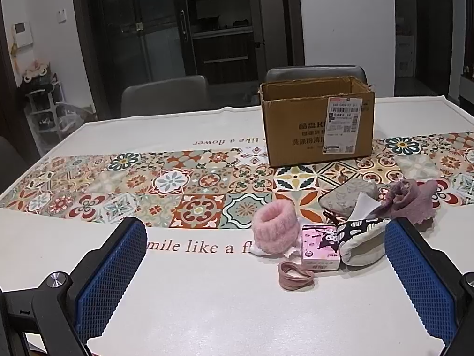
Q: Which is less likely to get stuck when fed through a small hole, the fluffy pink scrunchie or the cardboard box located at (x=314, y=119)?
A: The fluffy pink scrunchie.
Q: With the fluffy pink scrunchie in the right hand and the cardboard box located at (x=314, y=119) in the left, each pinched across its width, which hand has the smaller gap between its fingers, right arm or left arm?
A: Right arm.
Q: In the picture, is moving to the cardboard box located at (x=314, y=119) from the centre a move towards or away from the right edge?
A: Towards.
